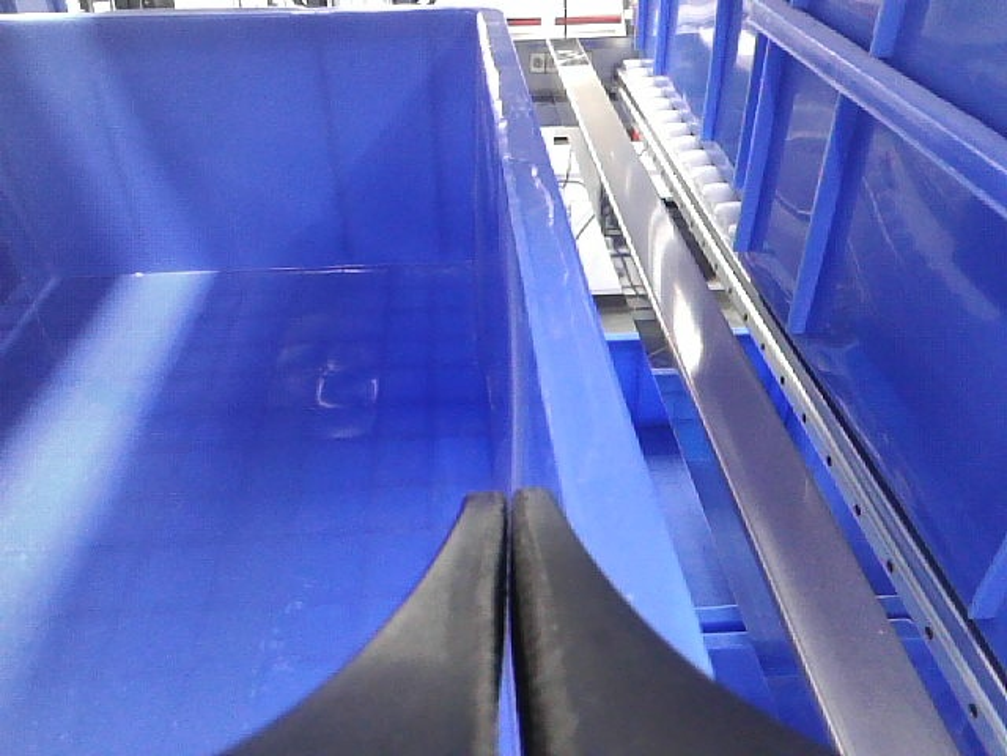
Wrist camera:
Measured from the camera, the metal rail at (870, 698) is 26.5 cm away.
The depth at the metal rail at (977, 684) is 30.7 cm.
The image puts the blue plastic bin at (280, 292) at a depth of 52.0 cm.
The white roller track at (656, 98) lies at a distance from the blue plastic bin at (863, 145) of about 50.1 cm.
